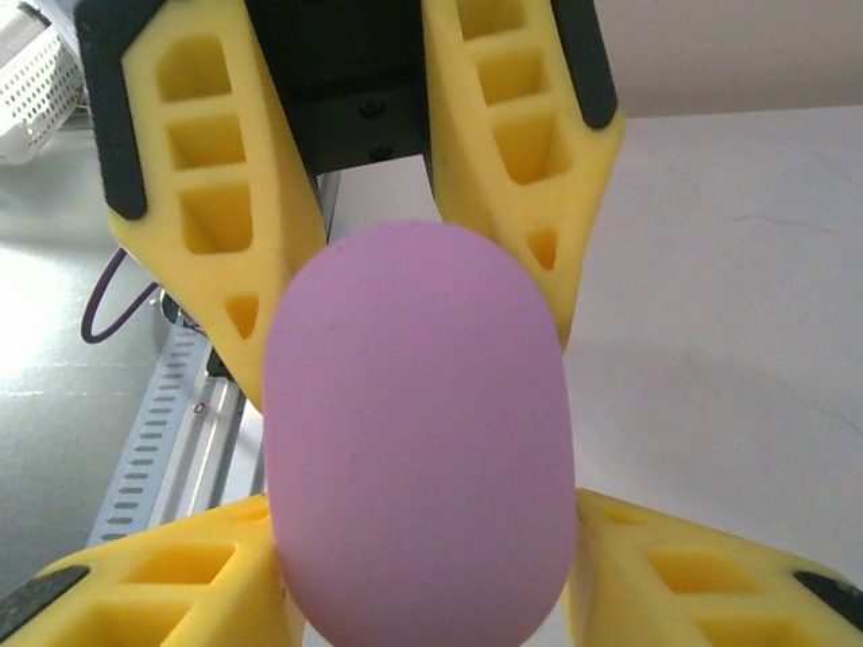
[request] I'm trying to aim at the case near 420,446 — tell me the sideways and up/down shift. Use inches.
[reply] Left by 0.1 inches, up by 1.2 inches.
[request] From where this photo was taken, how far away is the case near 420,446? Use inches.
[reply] About 2.5 inches.
